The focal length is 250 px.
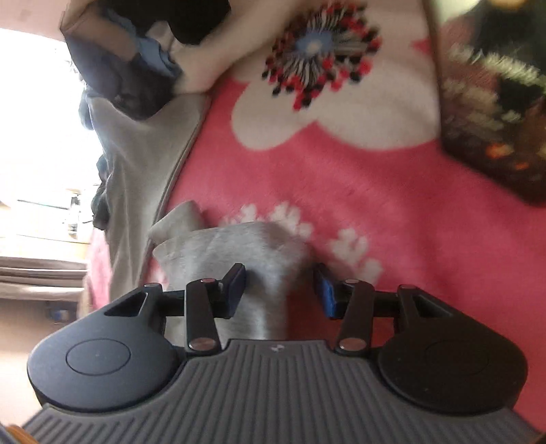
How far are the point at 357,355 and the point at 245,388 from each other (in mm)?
30

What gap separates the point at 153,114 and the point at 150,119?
10mm

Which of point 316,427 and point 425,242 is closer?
point 316,427

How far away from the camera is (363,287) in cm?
9.5

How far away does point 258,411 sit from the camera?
0.04 meters

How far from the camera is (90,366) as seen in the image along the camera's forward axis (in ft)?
0.15

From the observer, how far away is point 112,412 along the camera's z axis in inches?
1.44

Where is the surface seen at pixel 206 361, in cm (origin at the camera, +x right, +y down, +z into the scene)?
(-1.8, 3.2, 5.6)

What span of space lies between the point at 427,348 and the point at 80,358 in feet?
0.31

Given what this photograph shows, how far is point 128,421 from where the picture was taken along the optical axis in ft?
0.12

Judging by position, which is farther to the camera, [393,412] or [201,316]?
[201,316]

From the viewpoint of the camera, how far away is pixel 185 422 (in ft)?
0.13

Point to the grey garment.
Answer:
(252, 259)

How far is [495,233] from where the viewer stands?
99 millimetres

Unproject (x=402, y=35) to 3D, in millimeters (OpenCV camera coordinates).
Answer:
(93, -149, 130)

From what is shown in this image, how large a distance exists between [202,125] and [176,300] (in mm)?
249

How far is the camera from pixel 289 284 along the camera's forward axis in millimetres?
134

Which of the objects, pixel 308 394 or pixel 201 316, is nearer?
pixel 308 394
